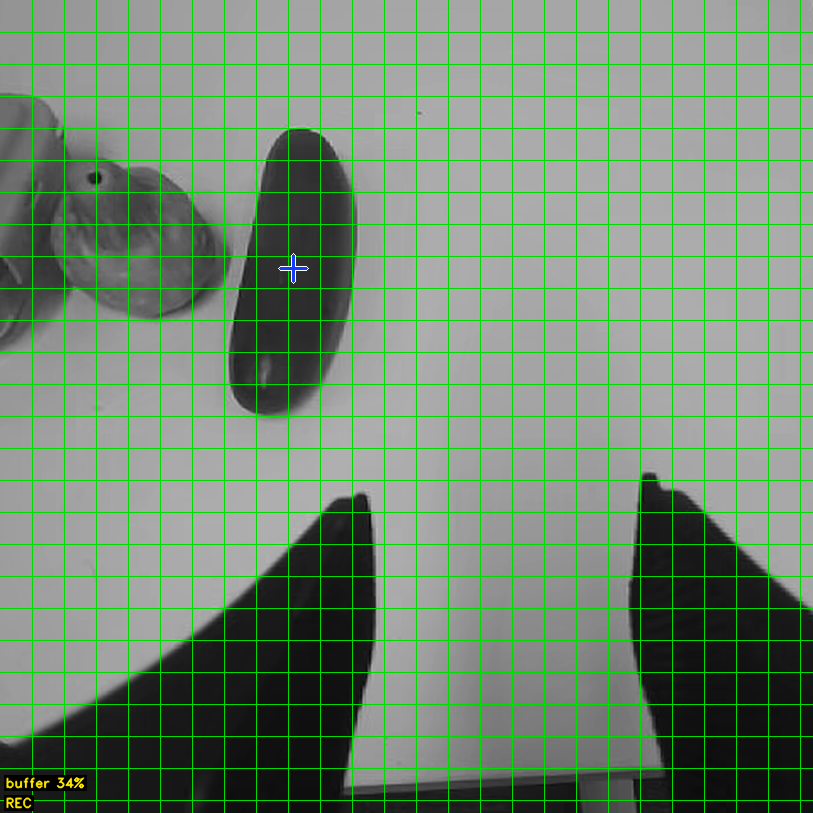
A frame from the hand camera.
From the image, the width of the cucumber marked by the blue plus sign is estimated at 2.1 inches.
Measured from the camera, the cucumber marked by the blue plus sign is 15.8 inches away.
